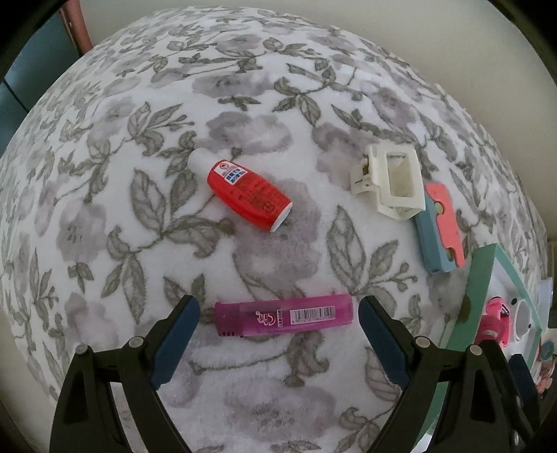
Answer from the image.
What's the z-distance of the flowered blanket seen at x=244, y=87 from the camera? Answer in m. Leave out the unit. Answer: 0.163
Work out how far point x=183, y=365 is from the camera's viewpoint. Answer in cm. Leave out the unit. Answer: 10.9
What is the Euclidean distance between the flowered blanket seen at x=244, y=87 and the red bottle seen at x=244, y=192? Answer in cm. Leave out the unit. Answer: 12.5
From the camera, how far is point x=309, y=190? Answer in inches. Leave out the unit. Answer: 5.6
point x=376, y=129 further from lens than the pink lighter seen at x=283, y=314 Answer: Yes.
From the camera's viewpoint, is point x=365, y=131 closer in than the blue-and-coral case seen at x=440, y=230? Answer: No.
